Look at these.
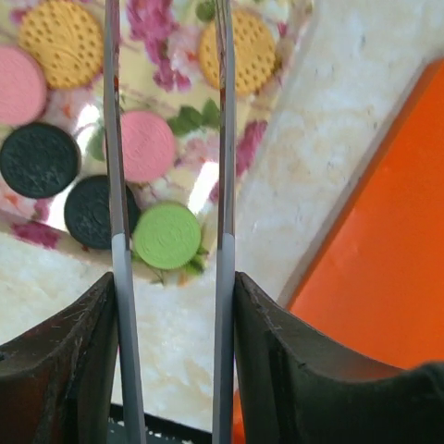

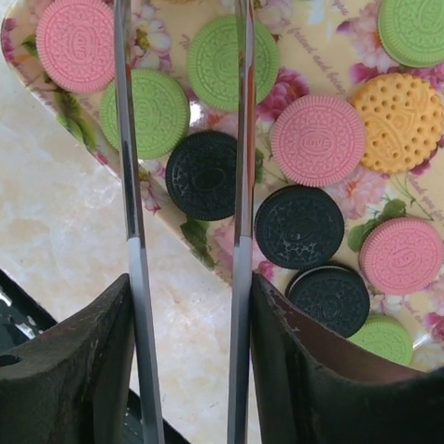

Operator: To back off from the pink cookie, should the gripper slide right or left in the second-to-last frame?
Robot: Right.
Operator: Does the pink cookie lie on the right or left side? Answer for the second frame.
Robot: Right.
